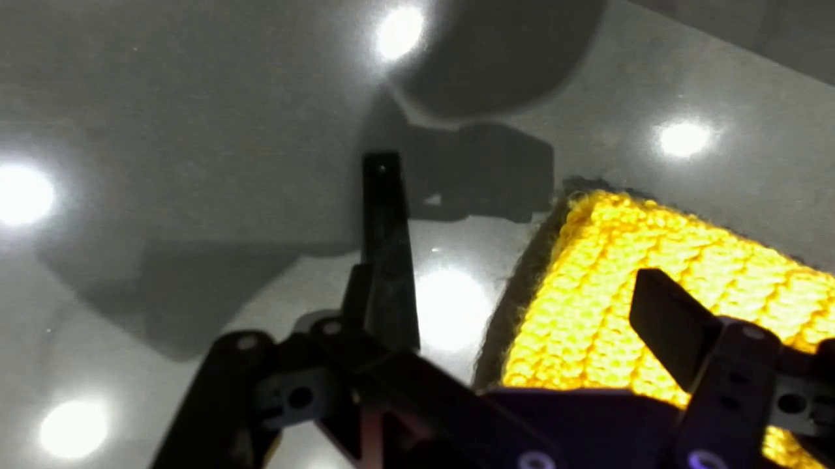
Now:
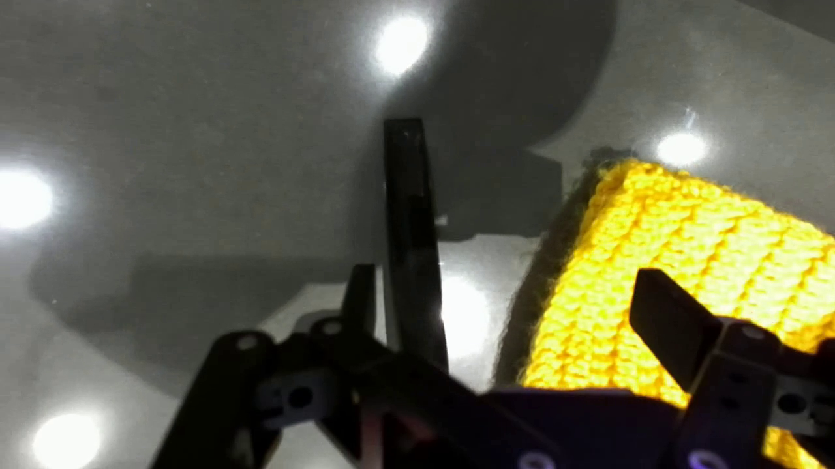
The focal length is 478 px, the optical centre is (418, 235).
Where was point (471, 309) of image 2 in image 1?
[448, 332]
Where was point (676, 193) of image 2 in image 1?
[641, 224]
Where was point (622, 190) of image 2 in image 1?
[590, 222]
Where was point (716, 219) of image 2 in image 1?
[681, 248]
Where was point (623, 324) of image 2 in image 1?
[594, 345]
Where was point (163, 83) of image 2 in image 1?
[148, 122]
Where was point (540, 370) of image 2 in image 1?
hidden
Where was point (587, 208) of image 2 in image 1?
[558, 236]
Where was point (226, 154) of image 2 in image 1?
[209, 188]
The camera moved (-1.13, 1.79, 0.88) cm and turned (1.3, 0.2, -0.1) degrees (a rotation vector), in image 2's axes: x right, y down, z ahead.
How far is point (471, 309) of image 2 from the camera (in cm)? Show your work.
In image 1: (448, 332)
Lens distortion: small
With the camera's turn undone = (448, 332) rotated by (-1.3, -0.2, 0.1) degrees = (446, 343)
Parallax in y = 343 - 309 = 34 px
Pixels from centre = 343 - 235 = 108 px
Depth = (focal length × move down - pixels from centre × move ahead) / parallax = (478 × 1.79 - 108 × 0.88) / 34 = (855.62 - 95.04) / 34 = 760.58 / 34 = 22.4 cm
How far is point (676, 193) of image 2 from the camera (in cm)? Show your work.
In image 1: (641, 224)
Lens distortion: small
With the camera's turn undone = (641, 224) rotated by (-1.3, -0.2, 0.1) degrees = (639, 235)
Parallax in y = 235 - 193 = 42 px
Pixels from centre = 235 - 235 = 0 px
Depth = (focal length × move down - pixels from centre × move ahead) / parallax = (478 × 1.79 - 0 × 0.88) / 42 = (855.62 - 0) / 42 = 855.62 / 42 = 20.4 cm
